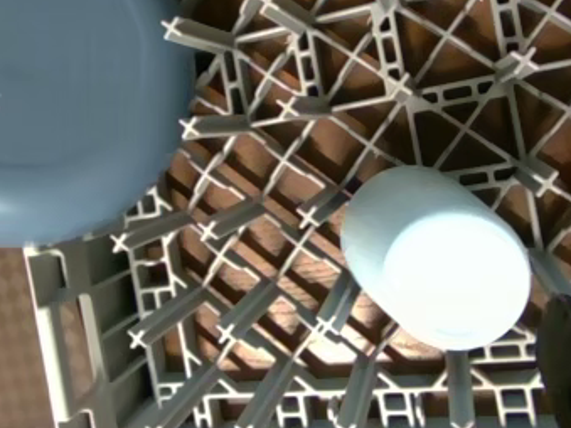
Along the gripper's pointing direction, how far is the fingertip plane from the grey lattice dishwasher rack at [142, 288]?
Roughly 9.1 in ahead of the tips.
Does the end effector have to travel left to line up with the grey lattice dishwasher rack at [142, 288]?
yes
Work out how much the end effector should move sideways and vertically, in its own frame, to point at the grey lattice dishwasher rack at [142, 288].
It's 3.3 in left and 7.0 in down in the gripper's frame.
